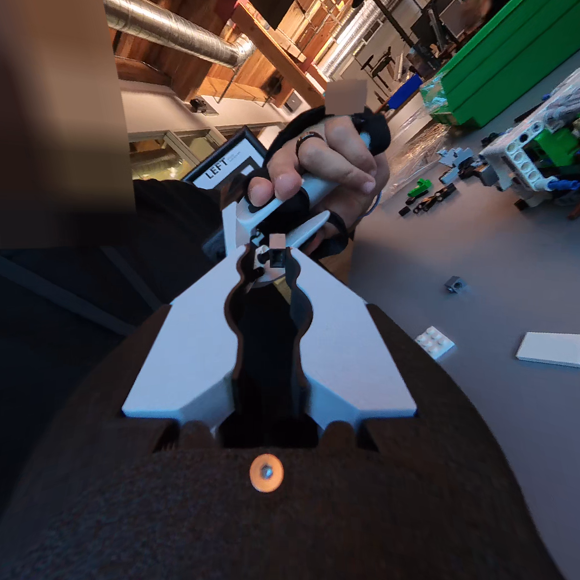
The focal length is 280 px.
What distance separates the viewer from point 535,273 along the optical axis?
18.3 cm

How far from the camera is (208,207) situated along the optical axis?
1.306 feet

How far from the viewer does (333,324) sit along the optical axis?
8.8 centimetres

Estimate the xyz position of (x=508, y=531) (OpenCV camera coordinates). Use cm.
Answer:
(3.5, 3.9, 5.0)

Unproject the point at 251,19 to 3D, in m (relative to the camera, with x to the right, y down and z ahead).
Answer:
(-0.463, -3.145, 3.115)

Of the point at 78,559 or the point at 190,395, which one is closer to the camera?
the point at 78,559

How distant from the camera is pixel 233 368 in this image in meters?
0.07

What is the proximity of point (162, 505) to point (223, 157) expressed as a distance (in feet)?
2.71

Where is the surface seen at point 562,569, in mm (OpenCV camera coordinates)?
(83, 86, 97)

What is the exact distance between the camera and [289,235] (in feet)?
0.67

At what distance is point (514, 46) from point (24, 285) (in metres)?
0.64

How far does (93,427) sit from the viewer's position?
5.9cm

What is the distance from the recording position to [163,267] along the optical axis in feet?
0.97

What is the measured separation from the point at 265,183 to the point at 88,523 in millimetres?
164

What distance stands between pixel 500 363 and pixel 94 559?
0.18 m

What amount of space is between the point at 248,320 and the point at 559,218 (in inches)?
10.58

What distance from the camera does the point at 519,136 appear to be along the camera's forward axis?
18.4cm

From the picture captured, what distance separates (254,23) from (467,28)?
2276 millimetres

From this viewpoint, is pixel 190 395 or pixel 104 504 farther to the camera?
pixel 190 395

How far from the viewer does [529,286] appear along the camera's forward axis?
180mm
